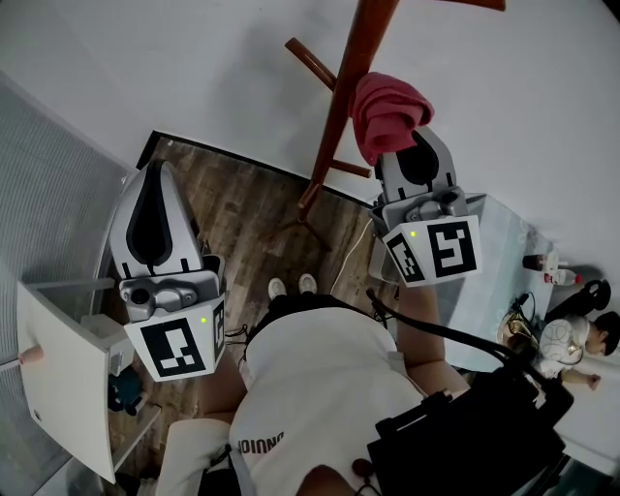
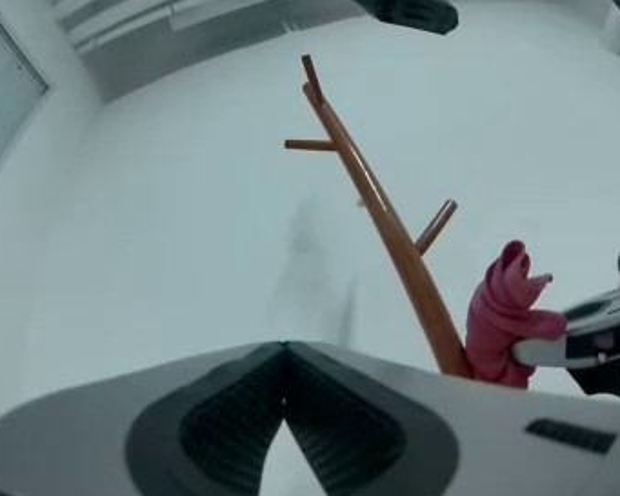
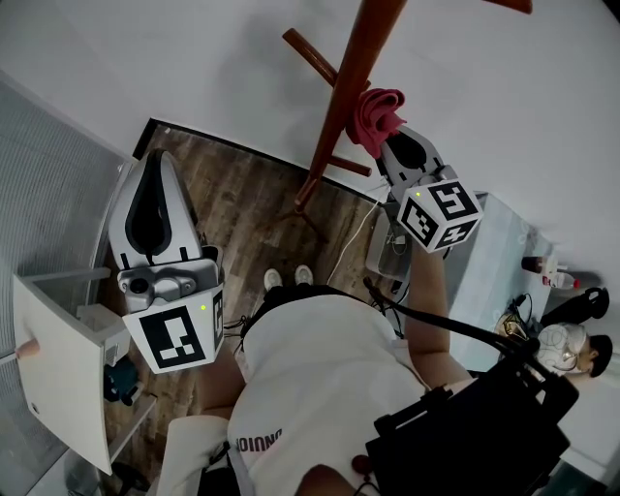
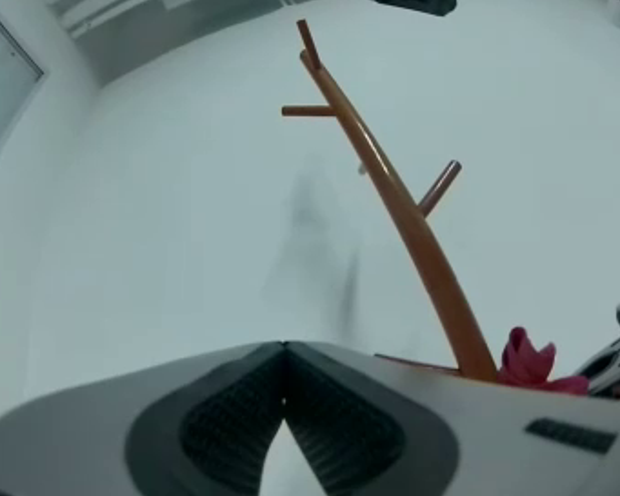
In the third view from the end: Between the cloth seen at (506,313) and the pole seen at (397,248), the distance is 119 mm.
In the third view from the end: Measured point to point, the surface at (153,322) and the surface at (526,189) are 902 mm apart.
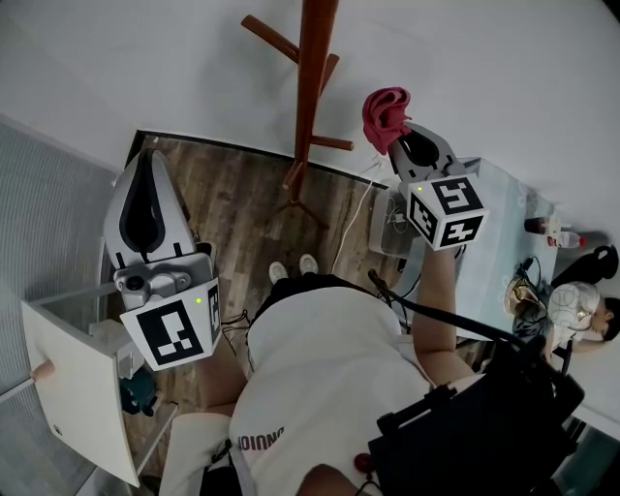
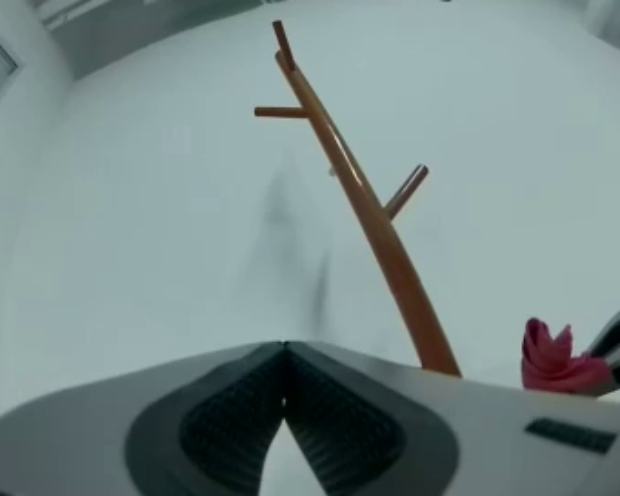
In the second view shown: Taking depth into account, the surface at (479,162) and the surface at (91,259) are 1050 mm apart.
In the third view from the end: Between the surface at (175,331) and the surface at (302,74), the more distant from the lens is the surface at (302,74).
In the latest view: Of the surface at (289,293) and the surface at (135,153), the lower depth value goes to the surface at (289,293).
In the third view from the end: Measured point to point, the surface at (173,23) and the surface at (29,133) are 951 mm apart.
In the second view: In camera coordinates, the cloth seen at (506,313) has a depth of 203 mm.
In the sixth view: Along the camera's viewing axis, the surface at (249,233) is 554 mm out.
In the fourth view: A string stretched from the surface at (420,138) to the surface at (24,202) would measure 1149 mm.
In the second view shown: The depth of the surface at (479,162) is 610 mm.
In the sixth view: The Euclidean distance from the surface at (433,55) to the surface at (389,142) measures 424 mm.
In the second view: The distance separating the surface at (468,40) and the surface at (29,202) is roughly 1703 mm.
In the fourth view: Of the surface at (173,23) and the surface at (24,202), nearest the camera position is the surface at (24,202).
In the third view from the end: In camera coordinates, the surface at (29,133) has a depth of 593 mm.
